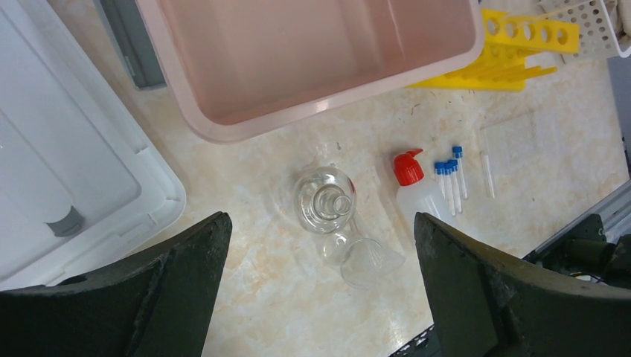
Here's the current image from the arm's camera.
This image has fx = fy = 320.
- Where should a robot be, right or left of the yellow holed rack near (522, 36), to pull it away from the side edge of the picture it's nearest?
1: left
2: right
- 1
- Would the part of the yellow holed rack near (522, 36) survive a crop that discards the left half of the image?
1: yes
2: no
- 1
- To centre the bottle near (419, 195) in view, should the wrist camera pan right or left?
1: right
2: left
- 1
